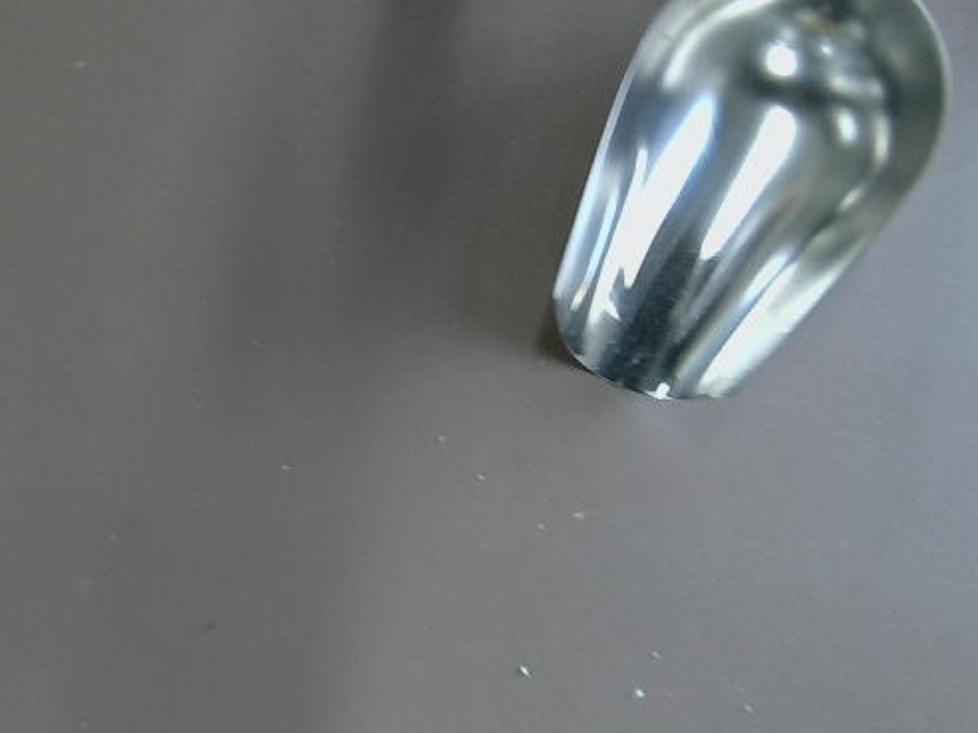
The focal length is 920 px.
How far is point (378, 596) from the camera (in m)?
0.315
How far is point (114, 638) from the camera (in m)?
0.311
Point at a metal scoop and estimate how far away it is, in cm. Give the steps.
Position in the image: (754, 161)
Endpoints: (626, 71), (910, 189)
Span in pixels = √((910 − 626)² + (189 − 71)²) = 308 px
True span ≈ 10.1 cm
Depth = focal length × true span / span in pixels = 920 × 10.1 / 308 = 30.2 cm
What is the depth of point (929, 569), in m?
0.321
